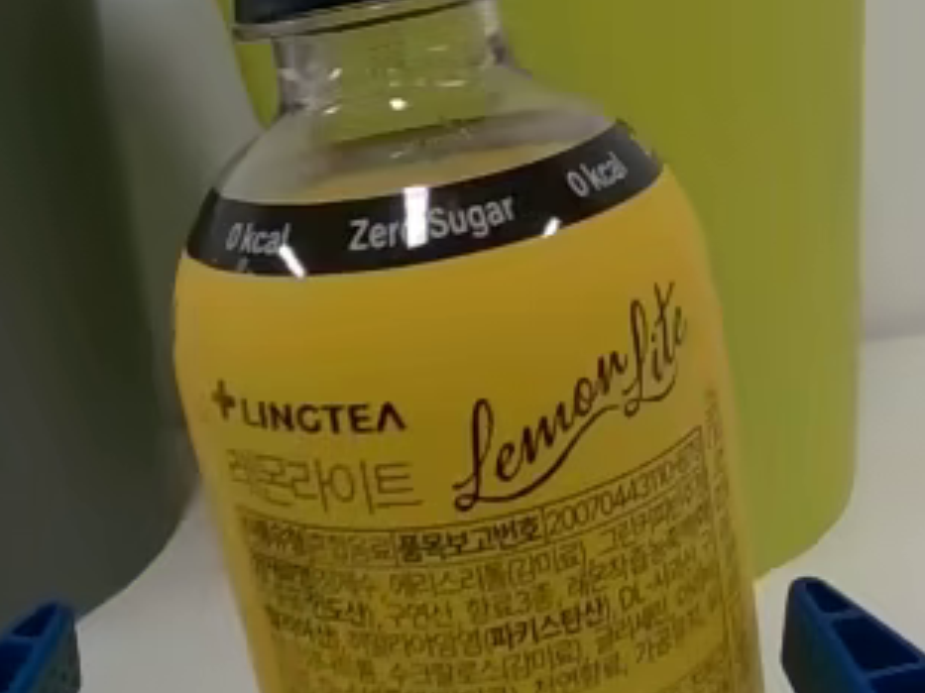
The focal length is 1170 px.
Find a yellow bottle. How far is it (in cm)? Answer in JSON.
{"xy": [459, 405], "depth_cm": 11.0}
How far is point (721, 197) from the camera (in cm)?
29.6
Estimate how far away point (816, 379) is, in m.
0.335
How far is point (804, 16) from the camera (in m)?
0.294
